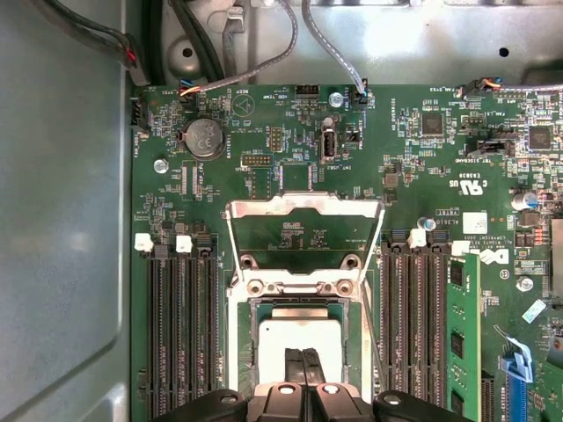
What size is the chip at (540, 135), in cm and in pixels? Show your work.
True span ≈ 1.2 cm
Opposite edges: (540, 127), (540, 149)
Apparent span = 149 − 127 = 22 px
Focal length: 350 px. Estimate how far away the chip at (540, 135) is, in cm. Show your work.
Depth = focal length × true span ÷ apparent span = 350 × 1.2 ÷ 22 = 19.1 cm
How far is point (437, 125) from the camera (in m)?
0.186
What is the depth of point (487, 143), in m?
0.177
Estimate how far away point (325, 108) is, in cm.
18.8
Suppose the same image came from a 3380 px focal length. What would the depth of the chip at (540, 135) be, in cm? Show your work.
Depth = focal length × true span ÷ apparent span = 3380 × 1.2 ÷ 22 = 184.4 cm
